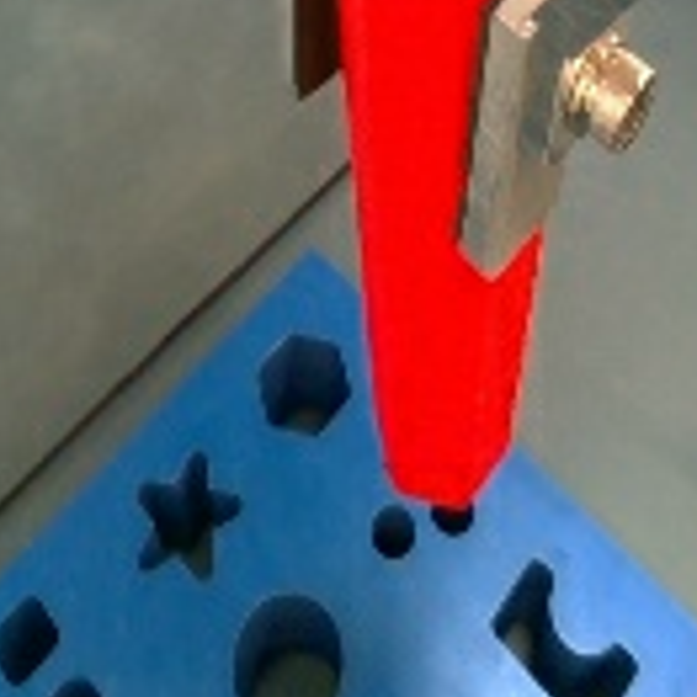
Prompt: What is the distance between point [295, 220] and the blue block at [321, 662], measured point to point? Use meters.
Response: It comes to 0.194 m.

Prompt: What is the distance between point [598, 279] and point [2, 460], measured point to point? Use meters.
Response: It comes to 0.319 m.

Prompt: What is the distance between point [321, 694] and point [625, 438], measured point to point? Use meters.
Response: It comes to 0.179 m.

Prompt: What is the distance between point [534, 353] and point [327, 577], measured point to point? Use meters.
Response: It comes to 0.165 m.

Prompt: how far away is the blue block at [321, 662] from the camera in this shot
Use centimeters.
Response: Estimated at 36.3 cm.

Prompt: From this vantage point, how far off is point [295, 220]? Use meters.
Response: 0.476 m, roughly.

